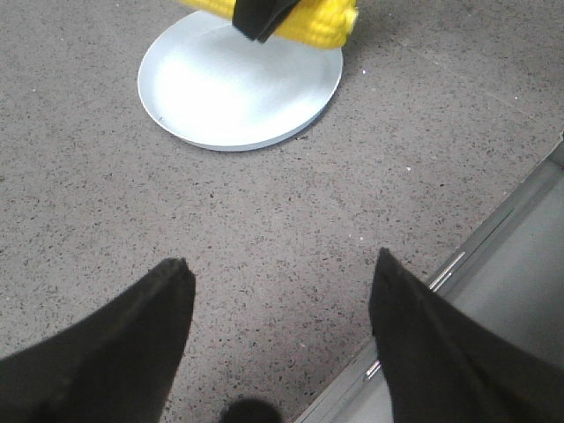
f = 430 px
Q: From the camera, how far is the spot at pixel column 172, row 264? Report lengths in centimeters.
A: The spot at pixel column 172, row 264 has a depth from the camera of 10.9 centimeters.
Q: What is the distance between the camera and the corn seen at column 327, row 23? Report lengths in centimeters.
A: The z-distance from the camera to the corn seen at column 327, row 23 is 30.0 centimeters.
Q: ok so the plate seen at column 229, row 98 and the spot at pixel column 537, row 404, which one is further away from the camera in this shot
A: Of the plate seen at column 229, row 98 and the spot at pixel column 537, row 404, the one sitting further away is the plate seen at column 229, row 98.
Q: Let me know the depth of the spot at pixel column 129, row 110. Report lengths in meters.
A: The range from the camera to the spot at pixel column 129, row 110 is 0.396 meters.
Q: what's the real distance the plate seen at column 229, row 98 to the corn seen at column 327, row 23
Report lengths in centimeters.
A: A straight line from the plate seen at column 229, row 98 to the corn seen at column 327, row 23 would be 12.3 centimeters long.
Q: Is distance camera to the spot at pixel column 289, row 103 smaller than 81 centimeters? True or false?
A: True
